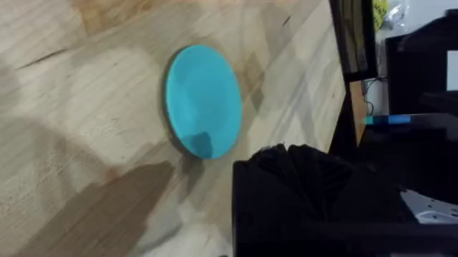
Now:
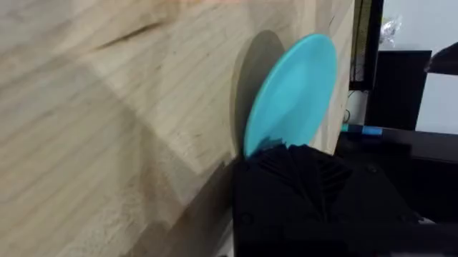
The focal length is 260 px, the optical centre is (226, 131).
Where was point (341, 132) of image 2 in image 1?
[365, 125]
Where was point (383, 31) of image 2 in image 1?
[391, 16]
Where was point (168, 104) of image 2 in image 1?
[81, 98]
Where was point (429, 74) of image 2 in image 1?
[450, 51]
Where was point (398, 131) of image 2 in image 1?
[430, 116]
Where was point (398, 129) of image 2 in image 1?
[430, 113]
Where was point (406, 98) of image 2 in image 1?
[429, 80]
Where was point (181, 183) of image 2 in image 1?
[104, 151]
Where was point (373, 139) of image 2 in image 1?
[401, 128]
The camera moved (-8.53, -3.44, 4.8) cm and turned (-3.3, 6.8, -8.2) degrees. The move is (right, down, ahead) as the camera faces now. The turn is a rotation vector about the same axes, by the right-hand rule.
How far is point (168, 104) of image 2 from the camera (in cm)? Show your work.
Match in image 1: (81, 98)
Lens distortion: small
Without the rotation = (81, 98) rotated by (3.3, -6.8, 8.2) degrees = (44, 55)
Shift in x = 44 − 168 = -124 px
Pixels from centre = 44 − 226 = -182 px
Depth = (focal length × move right − pixels from centre × move ahead) ÷ shift = (260 × (-8.53) − (-182) × 4.8) ÷ (-124) = (-2217.8 − (-873.6)) ÷ (-124) = -1344.2 ÷ (-124) = 10.8 cm
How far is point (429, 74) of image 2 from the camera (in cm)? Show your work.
Match in image 1: (450, 51)
Lens distortion: small
Without the rotation = (450, 51) rotated by (3.3, -6.8, 8.2) degrees = (413, 71)
Shift in x = 413 − 429 = -16 px
Pixels from centre = 413 − 226 = 187 px
Depth = (focal length × move right − pixels from centre × move ahead) ÷ shift = (260 × (-8.53) − 187 × 4.8) ÷ (-16) = (-2217.8 − 897.6) ÷ (-16) = -3115.4 ÷ (-16) = 194.7 cm
